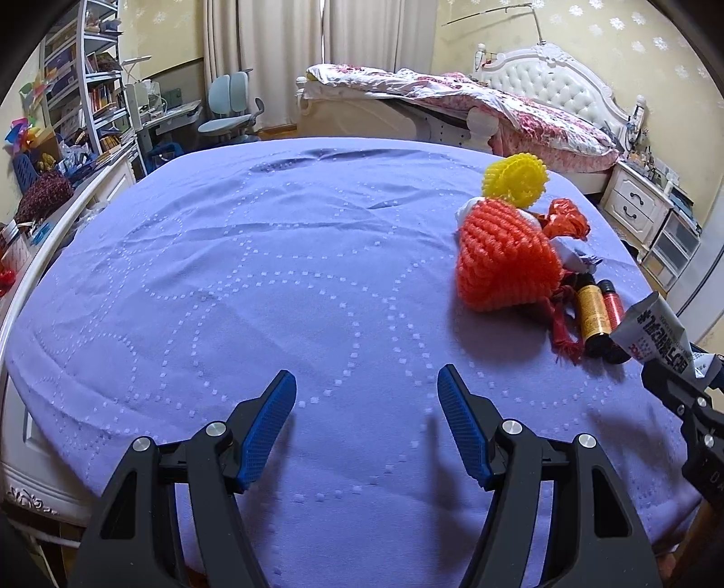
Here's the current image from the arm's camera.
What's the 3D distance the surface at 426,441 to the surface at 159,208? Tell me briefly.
Looks like 0.360 m.
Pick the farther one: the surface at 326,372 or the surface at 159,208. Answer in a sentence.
The surface at 159,208 is further away.
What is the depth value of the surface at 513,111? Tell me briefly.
Roughly 0.655 m.
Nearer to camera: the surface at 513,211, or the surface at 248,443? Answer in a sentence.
The surface at 248,443 is the nearer one.
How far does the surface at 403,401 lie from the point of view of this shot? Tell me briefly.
About 0.129 m.
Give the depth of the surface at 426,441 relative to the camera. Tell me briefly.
0.116 m.
